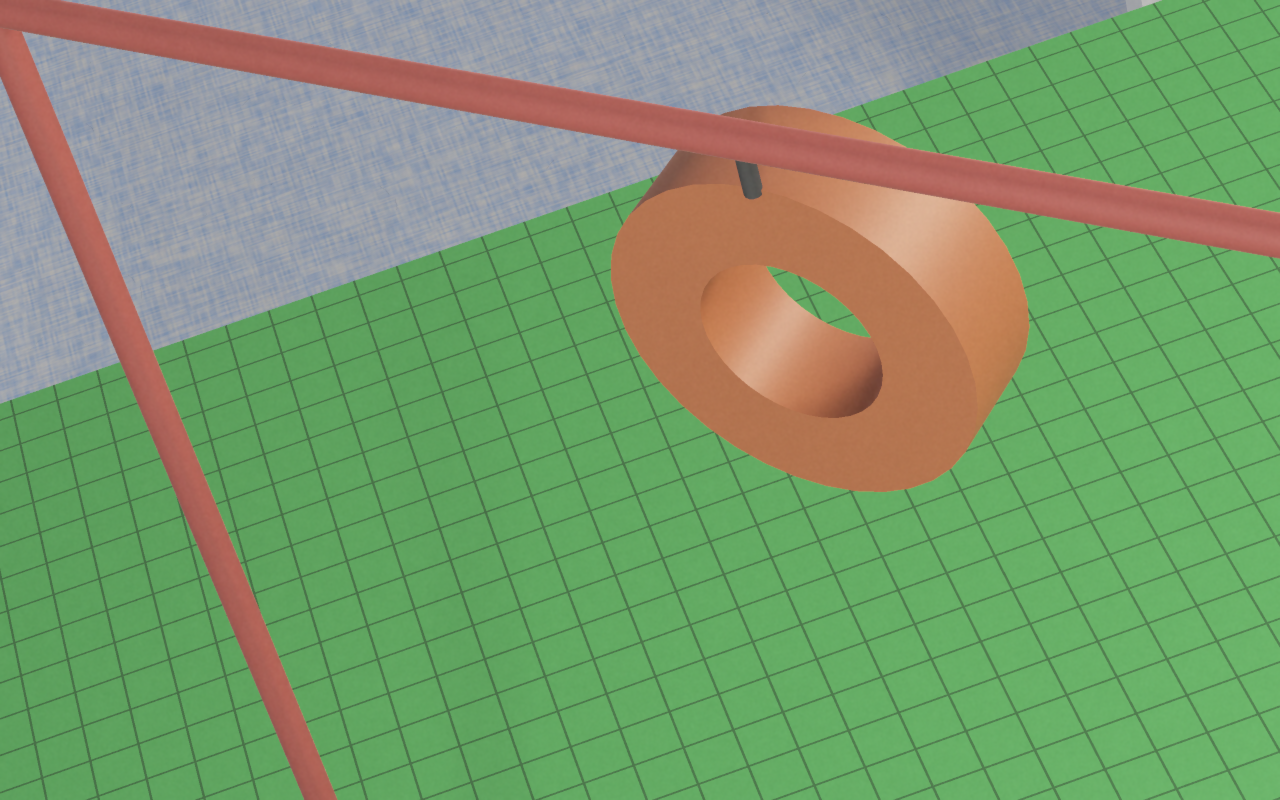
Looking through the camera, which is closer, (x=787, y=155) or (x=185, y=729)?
(x=787, y=155)

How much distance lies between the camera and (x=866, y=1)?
8.831 feet

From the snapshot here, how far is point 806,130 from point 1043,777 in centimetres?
50.0

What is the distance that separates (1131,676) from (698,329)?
1.557ft

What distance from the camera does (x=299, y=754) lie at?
0.739m

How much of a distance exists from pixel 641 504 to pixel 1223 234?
624mm

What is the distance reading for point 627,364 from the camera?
1.172 m

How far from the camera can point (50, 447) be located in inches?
47.35

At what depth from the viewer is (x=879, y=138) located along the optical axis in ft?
1.838

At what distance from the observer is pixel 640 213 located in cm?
57.2

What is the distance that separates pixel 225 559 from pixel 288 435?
0.482 m

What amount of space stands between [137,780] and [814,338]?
1.750 ft

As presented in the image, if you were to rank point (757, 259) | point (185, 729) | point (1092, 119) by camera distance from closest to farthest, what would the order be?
1. point (757, 259)
2. point (185, 729)
3. point (1092, 119)

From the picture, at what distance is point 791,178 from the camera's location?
0.554 meters

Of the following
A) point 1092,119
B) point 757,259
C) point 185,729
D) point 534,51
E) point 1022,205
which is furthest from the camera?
point 534,51

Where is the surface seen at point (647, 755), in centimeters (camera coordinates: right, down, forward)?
(0.2, 10.1, 105.0)

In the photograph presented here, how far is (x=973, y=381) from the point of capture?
0.560 m

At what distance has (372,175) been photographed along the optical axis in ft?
8.749

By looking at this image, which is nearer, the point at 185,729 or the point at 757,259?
the point at 757,259

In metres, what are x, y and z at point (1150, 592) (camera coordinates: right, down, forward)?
(0.146, 0.055, 1.054)

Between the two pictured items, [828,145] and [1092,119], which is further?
[1092,119]

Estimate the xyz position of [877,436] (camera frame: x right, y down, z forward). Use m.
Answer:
(0.037, 0.006, 0.581)

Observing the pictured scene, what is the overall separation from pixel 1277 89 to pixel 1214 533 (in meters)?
0.200
